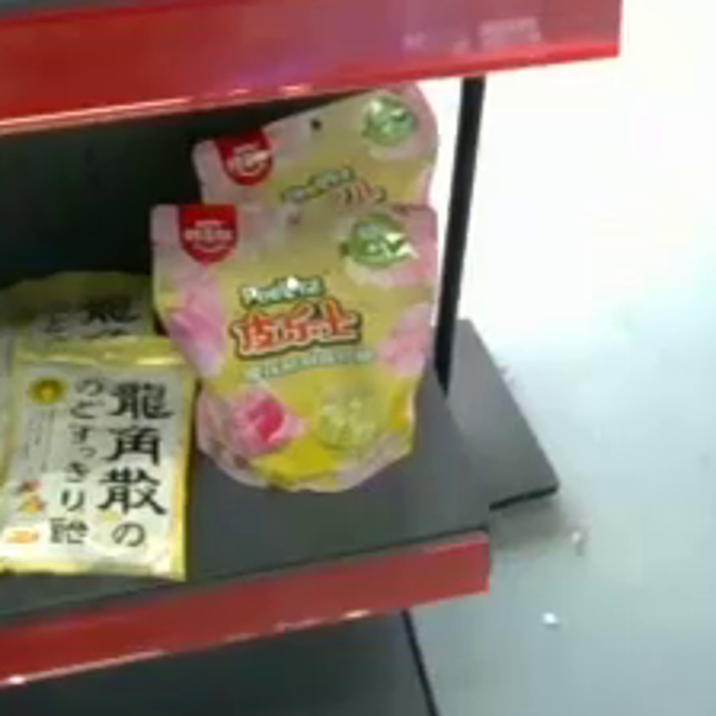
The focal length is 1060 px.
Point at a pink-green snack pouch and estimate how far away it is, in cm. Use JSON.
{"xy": [295, 286], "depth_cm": 64.6}
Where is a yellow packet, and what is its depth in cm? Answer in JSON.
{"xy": [87, 503], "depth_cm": 70.2}
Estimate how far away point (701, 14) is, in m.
2.102
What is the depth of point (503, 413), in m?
1.391
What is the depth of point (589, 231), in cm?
168.8
